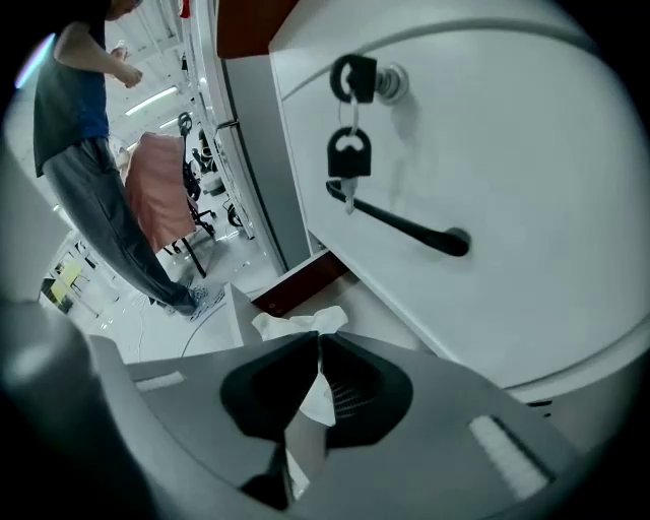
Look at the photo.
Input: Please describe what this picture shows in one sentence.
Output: A gripper's dark jaws are positioned near a white piece of furniture with a black handle and keys hanging from its lock, while a person in dark trousers stands in the room behind.
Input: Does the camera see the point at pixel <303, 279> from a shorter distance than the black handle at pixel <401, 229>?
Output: nope
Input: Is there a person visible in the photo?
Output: Yes, a person is visible.
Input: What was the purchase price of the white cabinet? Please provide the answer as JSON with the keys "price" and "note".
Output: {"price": null, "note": "The purchase price cannot be determined from the photo."}
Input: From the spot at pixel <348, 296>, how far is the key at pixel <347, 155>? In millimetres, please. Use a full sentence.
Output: Measured in 3D, the distance from the spot at pixel <348, 296> to the key at pixel <347, 155> is 305 millimetres.
